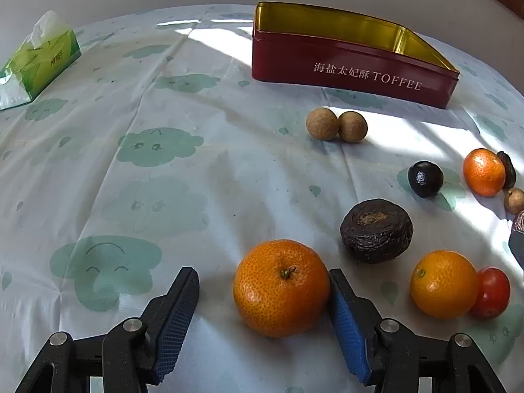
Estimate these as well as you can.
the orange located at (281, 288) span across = 39 millimetres.
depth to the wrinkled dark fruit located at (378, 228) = 116 millimetres.
